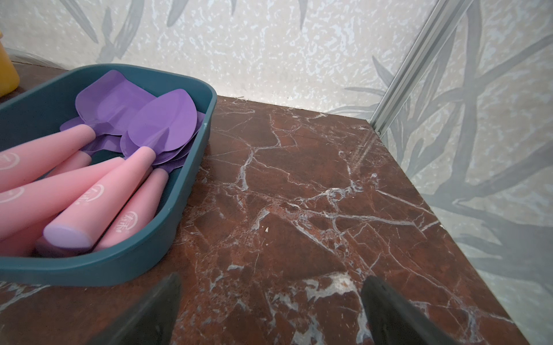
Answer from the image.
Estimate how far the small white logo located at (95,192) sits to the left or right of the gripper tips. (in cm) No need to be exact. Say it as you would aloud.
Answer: Left by thirteen centimetres
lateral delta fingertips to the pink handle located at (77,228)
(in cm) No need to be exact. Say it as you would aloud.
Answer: Left by twelve centimetres
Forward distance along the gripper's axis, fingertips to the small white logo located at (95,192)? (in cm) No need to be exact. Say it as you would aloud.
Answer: Six centimetres
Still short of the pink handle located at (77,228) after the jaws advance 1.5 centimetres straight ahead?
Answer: Yes
